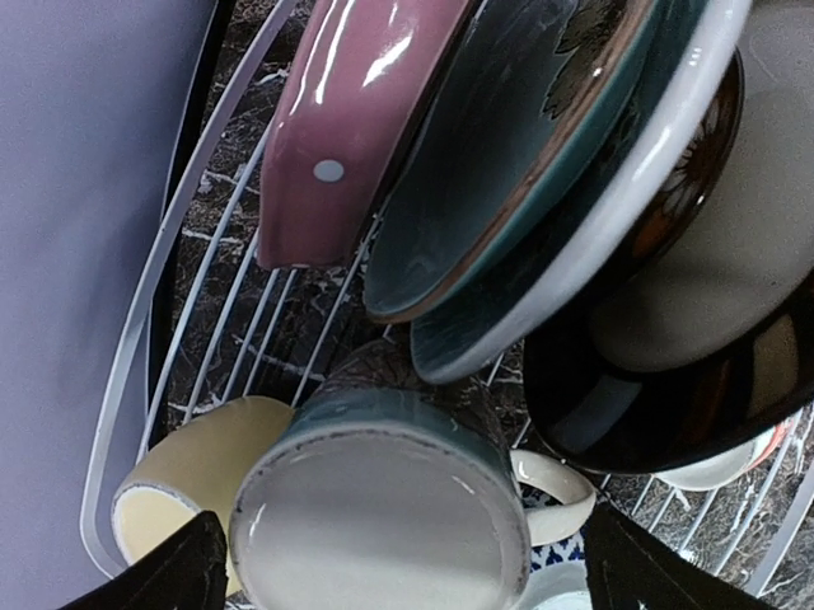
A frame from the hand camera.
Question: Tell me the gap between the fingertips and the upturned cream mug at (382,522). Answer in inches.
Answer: 0.3 in.

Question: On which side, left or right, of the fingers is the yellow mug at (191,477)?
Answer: Going by the photo, left.

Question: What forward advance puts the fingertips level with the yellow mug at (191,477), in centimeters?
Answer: Estimated 4.1 cm.

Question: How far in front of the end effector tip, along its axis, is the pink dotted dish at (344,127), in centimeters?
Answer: Roughly 2.9 cm ahead of the tips.

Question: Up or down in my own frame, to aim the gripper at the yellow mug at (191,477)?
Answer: Move the gripper down.

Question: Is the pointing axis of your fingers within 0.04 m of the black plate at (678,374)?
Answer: Nope.

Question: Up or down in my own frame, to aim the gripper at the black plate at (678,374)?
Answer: It's up in the gripper's frame.

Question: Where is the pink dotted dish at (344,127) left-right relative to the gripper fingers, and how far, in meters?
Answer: Just about 0.013 m left.

